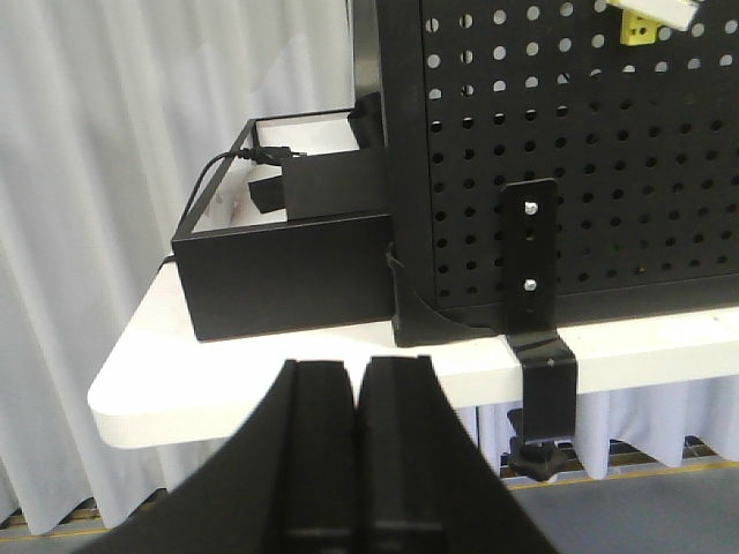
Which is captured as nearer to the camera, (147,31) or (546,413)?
(546,413)

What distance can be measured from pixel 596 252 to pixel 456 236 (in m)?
0.08

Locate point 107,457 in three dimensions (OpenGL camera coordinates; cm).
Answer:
(-55.3, -45.8, -127.6)

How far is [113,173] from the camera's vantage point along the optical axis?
1.04 metres

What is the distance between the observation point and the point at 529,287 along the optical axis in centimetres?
32.2

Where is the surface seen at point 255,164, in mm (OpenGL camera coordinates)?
(-105, 90, -592)

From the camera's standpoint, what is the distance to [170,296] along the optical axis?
1.437 ft

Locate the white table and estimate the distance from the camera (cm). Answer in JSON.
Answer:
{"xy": [231, 374], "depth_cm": 33.9}

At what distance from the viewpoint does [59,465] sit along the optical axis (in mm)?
1305

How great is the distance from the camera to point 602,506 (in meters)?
1.24

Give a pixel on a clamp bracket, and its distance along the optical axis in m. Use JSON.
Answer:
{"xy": [534, 311], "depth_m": 0.329}

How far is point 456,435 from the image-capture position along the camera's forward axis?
8.7cm

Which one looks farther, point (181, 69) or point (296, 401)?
point (181, 69)

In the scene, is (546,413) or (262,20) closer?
(546,413)

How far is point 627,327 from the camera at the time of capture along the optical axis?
337mm

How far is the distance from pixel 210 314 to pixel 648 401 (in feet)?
3.93

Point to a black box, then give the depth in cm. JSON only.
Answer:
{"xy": [290, 247], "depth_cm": 34.4}

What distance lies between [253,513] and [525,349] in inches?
11.02

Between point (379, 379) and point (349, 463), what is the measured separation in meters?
0.02

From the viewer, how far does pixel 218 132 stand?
105.1 centimetres
